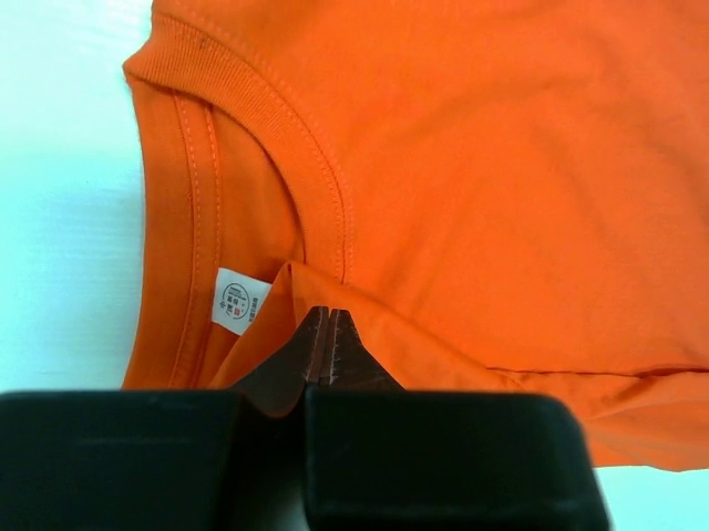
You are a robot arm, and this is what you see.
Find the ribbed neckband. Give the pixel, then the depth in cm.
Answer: (277, 133), 16.8cm
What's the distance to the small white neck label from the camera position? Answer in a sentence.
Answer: The small white neck label is at a depth of 18.7cm.
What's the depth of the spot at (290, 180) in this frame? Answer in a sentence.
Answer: The z-distance from the camera to the spot at (290, 180) is 17.6cm.
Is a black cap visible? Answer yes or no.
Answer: no
